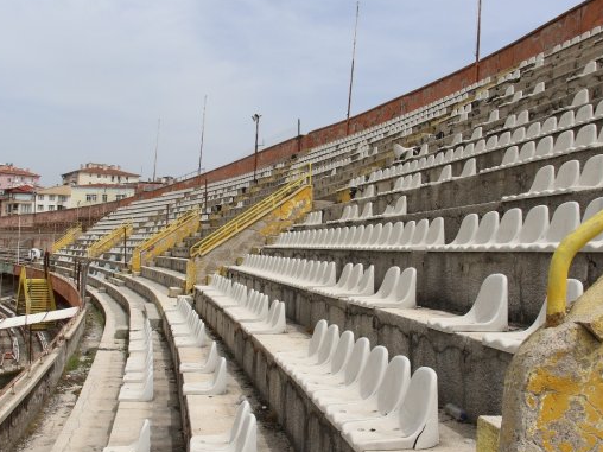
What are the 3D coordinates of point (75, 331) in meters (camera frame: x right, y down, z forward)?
(-3.61, 1.69, 9.76)

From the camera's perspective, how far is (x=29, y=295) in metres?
17.2

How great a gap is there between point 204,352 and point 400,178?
14.7 ft

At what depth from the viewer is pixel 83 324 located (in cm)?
1114

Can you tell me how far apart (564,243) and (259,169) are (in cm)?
2442

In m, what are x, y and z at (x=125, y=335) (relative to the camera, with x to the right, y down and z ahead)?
(-2.78, 1.72, 9.67)

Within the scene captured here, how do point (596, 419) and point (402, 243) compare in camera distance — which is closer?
point (596, 419)

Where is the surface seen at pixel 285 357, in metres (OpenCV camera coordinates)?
(-0.10, 0.78, 3.69)

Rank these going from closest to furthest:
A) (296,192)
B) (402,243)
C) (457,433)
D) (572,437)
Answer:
1. (572,437)
2. (457,433)
3. (402,243)
4. (296,192)

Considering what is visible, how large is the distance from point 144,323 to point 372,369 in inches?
278

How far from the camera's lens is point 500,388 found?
2309mm

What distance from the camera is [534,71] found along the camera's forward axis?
1158 centimetres

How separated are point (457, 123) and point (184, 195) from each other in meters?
20.2

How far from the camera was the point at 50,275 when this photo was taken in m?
18.3

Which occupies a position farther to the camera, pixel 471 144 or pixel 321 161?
pixel 321 161

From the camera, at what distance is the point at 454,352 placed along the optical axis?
270 centimetres

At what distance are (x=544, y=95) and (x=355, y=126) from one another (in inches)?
482

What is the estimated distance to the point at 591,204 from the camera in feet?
10.5

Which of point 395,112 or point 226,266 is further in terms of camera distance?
point 395,112

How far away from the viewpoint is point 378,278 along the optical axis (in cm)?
509

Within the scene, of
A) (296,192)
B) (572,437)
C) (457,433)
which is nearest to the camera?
(572,437)

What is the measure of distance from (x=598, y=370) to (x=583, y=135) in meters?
4.52

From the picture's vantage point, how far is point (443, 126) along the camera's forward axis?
40.7ft
